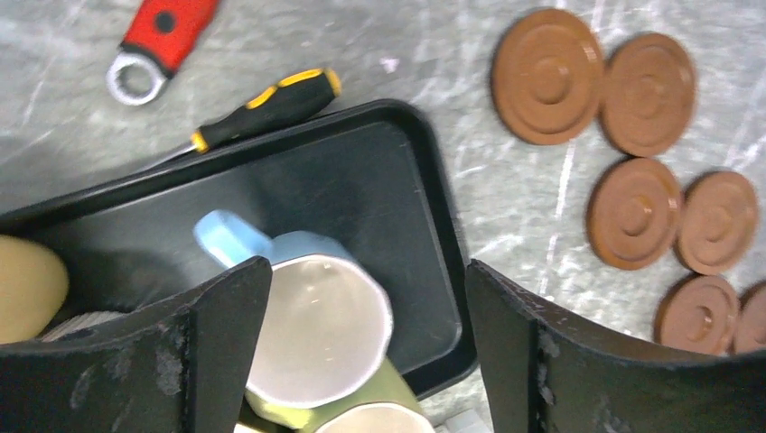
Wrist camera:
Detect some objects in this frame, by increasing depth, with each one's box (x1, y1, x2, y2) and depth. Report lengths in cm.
yellow mug: [0, 235, 69, 345], 22.3 cm
blue mug: [194, 210, 393, 420], 24.3 cm
red black tool: [107, 0, 220, 106], 24.3 cm
black yellow screwdriver: [142, 69, 341, 170], 25.9 cm
black tray: [0, 100, 477, 398], 30.7 cm
brown round coaster: [491, 9, 604, 145], 32.7 cm
brown round coaster: [601, 33, 696, 157], 35.9 cm
brown round coaster: [587, 158, 682, 270], 37.6 cm
brown round coaster: [677, 171, 759, 275], 40.9 cm
brown round coaster: [655, 276, 740, 355], 42.2 cm

